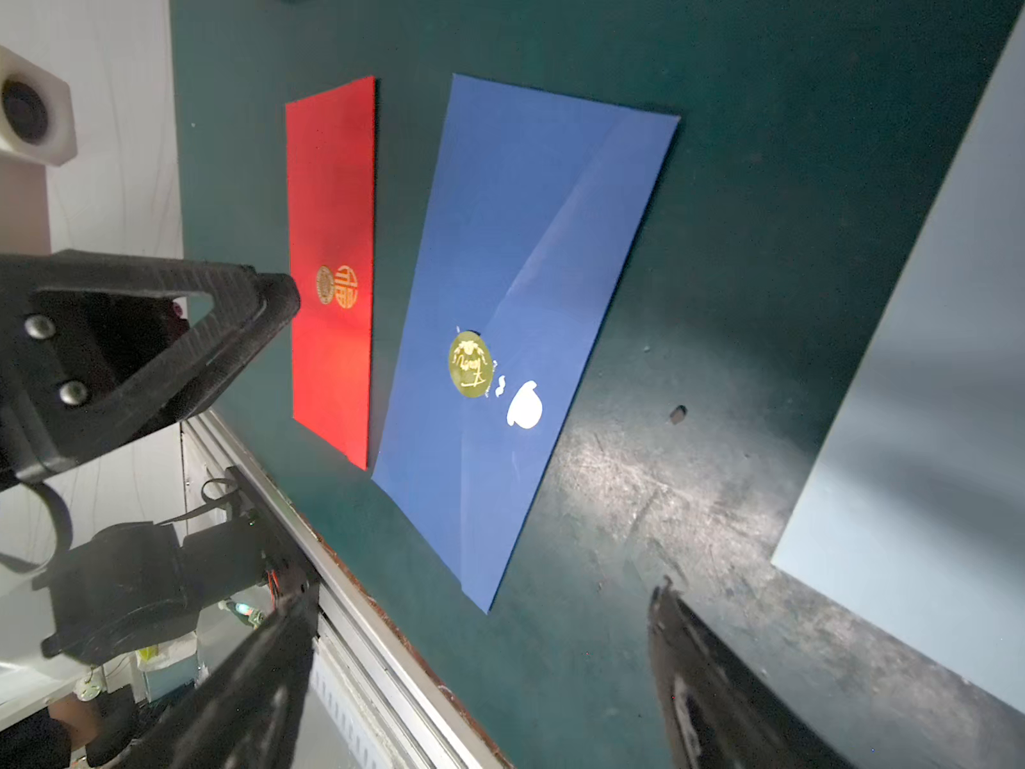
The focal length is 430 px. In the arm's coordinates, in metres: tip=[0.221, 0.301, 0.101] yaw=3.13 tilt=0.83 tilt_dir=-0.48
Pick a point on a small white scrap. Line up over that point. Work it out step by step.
Small white scrap: pixel (524, 405)
Where the gripper would land: (639, 504)
Error right in the picture ~ -0.051 m
Error up in the picture ~ 0.028 m
Picture right, in the arm's axes = (cos(yaw), sin(yaw)) = (cos(3.13), sin(3.13)) = (-1.000, 0.012)
Picture up, in the arm's axes = (-sin(yaw), cos(yaw)) = (-0.012, -1.000)
Move = error right * picture right + error up * picture up = -0.051 * (-1.000, 0.012) + 0.028 * (-0.012, -1.000) = (0.051, -0.029) m
Goal = tip + move = (0.221, 0.301) + (0.051, -0.029) = (0.272, 0.272) m
Length of the move = sqrt(0.051**2 + (-0.029)**2) = 0.059 m
Already lined up (within 0.02 m)? 0.059 >= 0.02, so no
